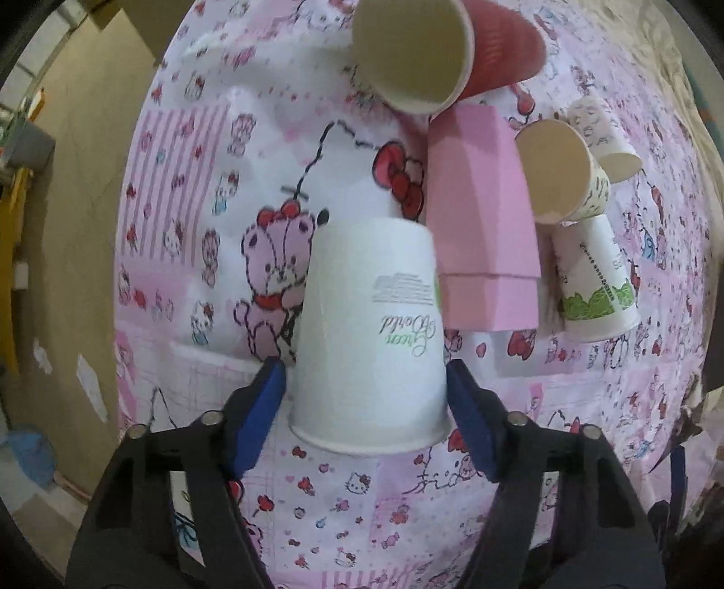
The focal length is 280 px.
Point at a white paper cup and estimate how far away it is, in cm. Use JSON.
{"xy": [368, 391], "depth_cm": 8.2}
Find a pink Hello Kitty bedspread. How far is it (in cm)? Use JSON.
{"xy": [262, 137], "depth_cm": 13.2}
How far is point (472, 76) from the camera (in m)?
0.093
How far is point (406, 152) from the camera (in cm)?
14.9
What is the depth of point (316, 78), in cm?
13.1
